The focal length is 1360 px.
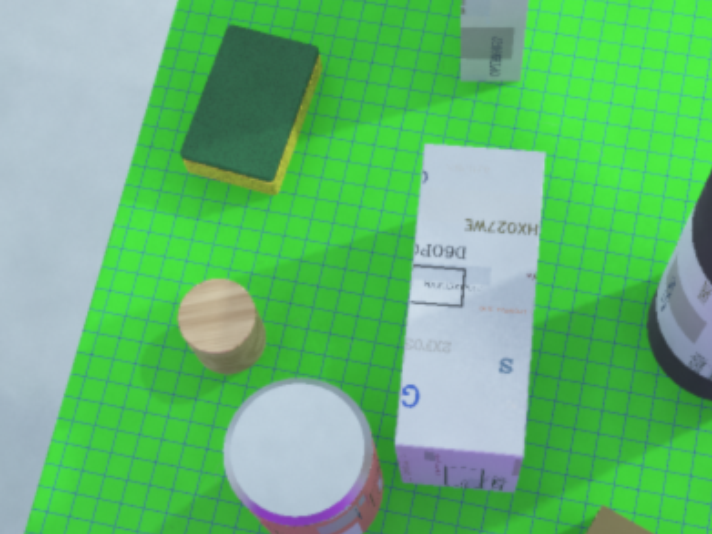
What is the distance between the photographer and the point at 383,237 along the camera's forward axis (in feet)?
2.666

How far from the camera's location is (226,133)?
81.2cm

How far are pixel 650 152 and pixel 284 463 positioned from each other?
31.1 cm

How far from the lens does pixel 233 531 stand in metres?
0.761

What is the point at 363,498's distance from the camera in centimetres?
67.7

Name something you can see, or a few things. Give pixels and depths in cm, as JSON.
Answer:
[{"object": "cylinder", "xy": [223, 325], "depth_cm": 75.2}]

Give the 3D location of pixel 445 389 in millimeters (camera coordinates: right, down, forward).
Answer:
(44, 60, 672)

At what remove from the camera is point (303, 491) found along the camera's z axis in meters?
0.655

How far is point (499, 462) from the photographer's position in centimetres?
67.8

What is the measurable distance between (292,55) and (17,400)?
0.896 meters

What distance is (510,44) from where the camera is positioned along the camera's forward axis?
79.6 cm

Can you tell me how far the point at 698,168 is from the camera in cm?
81.3

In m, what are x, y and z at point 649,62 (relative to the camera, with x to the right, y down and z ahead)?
(0.179, -0.125, 0.838)

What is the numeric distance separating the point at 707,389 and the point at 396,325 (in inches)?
7.08

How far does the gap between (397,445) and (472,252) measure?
0.107m
